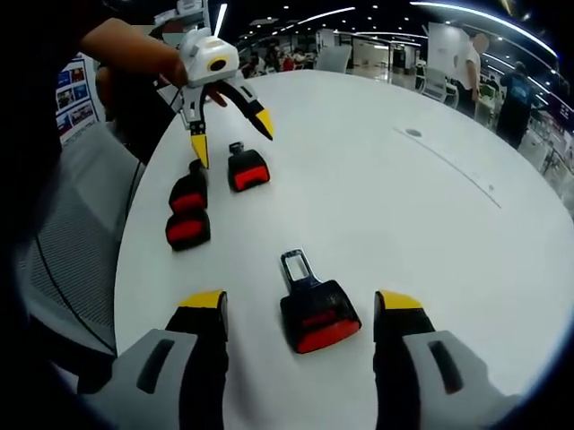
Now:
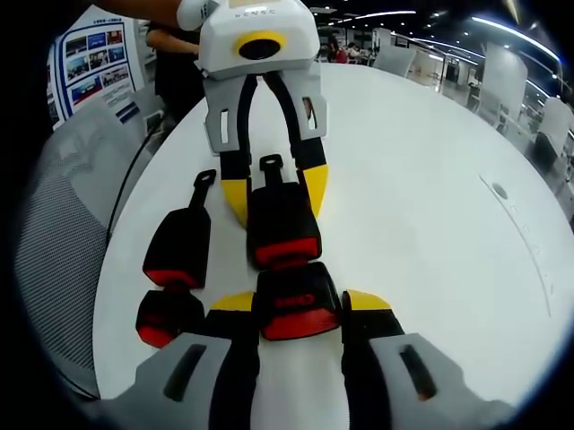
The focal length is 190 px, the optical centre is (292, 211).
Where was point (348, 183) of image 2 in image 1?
[286, 148]
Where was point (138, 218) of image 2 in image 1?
[150, 199]
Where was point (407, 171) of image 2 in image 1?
[328, 135]
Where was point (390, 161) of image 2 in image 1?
[316, 132]
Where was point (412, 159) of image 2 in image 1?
[333, 128]
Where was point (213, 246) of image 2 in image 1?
[210, 192]
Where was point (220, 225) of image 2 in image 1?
[212, 182]
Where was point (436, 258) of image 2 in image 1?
[347, 171]
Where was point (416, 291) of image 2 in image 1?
[334, 186]
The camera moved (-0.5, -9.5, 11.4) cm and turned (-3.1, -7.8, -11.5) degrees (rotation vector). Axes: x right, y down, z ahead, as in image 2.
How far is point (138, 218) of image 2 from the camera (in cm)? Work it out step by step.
In image 1: (150, 199)
Lens distortion: too large to triangulate
Estimated depth ≈ 19.1 cm
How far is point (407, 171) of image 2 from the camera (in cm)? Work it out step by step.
In image 1: (328, 135)
Lens distortion: too large to triangulate
Estimated depth ≈ 21.7 cm
